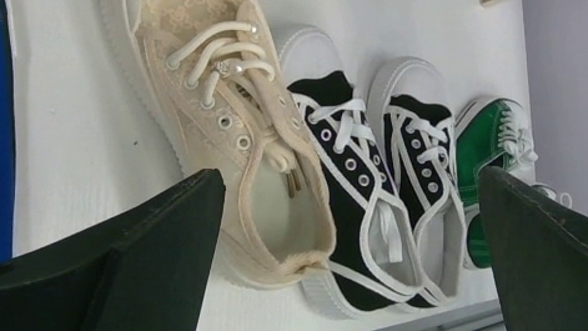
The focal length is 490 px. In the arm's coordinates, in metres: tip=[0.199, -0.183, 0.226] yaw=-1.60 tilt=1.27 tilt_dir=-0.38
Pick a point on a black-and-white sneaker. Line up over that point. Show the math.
Black-and-white sneaker: pixel (410, 114)
Where the gripper would land: (85, 208)
Gap right in the picture ~ 0.256 m
Gap up in the picture ~ 0.097 m
Picture right, in the arm's axes = (cos(yaw), sin(yaw)) = (cos(-1.60), sin(-1.60)) = (-0.029, -1.000)
Picture up, in the arm's axes = (-sin(yaw), cos(yaw)) = (1.000, -0.029)
Move = gap right * picture right + gap up * picture up = 0.256 * (-0.029, -1.000) + 0.097 * (1.000, -0.029) = (0.090, -0.259) m
New position = tip + move = (0.199, -0.183) + (0.090, -0.259) = (0.289, -0.442) m
Distance to move = sqrt(0.090**2 + (-0.259)**2) = 0.274 m
Lined up already (within 0.02 m)? 0.274 >= 0.02, so no
